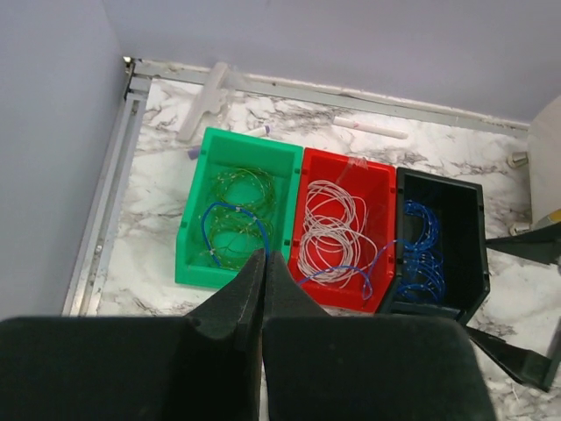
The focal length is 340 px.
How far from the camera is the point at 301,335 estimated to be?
0.032m

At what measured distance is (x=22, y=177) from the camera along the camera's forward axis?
32.0cm

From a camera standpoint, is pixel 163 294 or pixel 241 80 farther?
pixel 241 80

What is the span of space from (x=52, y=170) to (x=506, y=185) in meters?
0.640

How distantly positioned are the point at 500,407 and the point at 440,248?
21.2 cm

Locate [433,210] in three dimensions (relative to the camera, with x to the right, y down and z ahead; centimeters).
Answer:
(22.2, -0.7, 50.7)

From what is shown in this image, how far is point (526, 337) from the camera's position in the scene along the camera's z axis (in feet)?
1.552

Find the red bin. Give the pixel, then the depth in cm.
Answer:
[379,175], 44.1 cm

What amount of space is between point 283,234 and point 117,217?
0.224 metres

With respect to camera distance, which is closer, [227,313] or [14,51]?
[227,313]

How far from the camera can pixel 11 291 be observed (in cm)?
32.2

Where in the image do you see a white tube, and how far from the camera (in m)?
[368,127], 0.539 m

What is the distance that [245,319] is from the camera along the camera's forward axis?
0.251 ft

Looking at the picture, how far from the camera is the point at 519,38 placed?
45.2 cm

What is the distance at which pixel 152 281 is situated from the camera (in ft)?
1.372

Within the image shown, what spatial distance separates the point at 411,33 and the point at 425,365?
525 mm

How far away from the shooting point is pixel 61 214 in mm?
398

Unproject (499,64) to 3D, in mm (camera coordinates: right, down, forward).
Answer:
(315, -219, 496)

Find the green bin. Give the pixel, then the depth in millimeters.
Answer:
(255, 152), 427 millimeters

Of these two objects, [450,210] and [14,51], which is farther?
[450,210]
